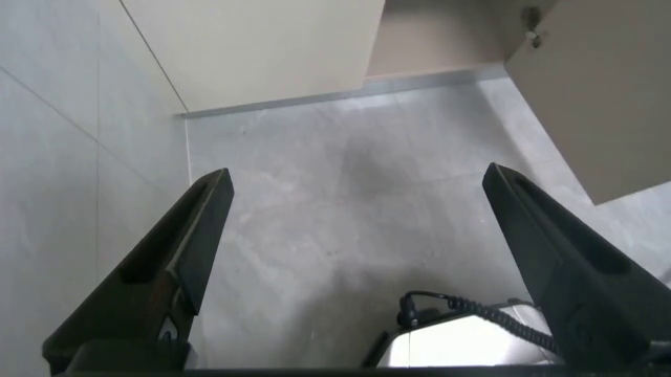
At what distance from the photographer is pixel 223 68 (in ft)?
2.01

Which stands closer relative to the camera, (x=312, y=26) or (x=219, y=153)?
(x=312, y=26)

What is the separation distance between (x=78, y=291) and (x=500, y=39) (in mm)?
988

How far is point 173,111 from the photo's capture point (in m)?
0.70

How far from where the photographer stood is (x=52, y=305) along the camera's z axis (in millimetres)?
330

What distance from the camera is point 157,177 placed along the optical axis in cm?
61.9

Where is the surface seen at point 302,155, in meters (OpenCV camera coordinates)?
(-0.081, -0.094, 0.851)

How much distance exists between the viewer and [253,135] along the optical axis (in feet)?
2.78

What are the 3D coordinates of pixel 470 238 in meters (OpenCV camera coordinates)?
(0.331, 0.110, 0.837)

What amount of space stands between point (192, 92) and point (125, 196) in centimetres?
25.5

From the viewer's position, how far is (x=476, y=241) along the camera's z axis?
838 millimetres

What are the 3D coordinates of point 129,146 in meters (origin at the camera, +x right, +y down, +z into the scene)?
(-0.322, -0.074, 0.532)

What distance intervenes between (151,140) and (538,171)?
0.93m

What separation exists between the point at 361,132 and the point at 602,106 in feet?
1.67

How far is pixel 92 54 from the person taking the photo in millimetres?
453

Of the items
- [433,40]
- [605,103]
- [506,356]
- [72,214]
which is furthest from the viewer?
[433,40]

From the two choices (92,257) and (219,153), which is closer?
(92,257)

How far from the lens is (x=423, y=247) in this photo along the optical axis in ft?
2.68

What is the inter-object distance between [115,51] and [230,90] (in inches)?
8.04

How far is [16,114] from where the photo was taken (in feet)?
1.04

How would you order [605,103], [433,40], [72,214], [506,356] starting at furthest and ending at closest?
[433,40] > [605,103] > [506,356] > [72,214]

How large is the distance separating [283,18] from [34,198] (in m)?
0.41
